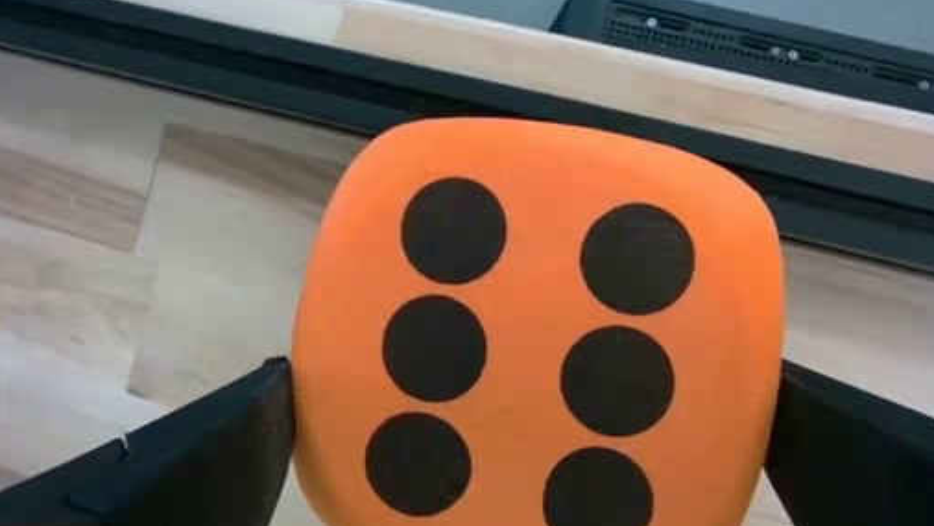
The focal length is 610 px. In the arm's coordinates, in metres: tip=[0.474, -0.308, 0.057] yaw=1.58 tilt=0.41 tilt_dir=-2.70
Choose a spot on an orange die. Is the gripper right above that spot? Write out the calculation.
Orange die: at (539, 323)
Going straight down, the gripper lands at: (535, 396)
Gap right in the picture: about 0.002 m
Gap up in the picture: about 0.014 m
Picture right, in the arm's axes = (cos(yaw), sin(yaw)) = (cos(1.58), sin(1.58)) = (-0.009, 1.000)
Picture up, in the arm's axes = (-sin(yaw), cos(yaw)) = (-1.000, -0.009)
Move = gap right * picture right + gap up * picture up = 0.002 * (-0.009, 1.000) + 0.014 * (-1.000, -0.009) = (-0.014, 0.002) m
Goal = tip + move = (0.474, -0.308) + (-0.014, 0.002) = (0.460, -0.306) m
Length of the move = sqrt((-0.014)^2 + 0.002^2) = 0.014 m
Lined up (within 0.02 m)? 0.014 < 0.02, so yes
